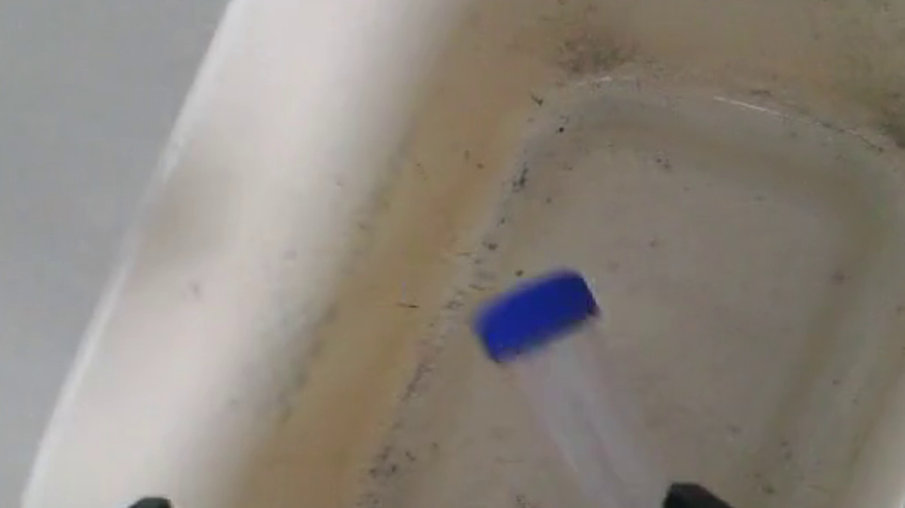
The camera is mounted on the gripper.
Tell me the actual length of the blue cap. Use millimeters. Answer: roughly 45mm
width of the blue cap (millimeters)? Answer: roughly 24mm
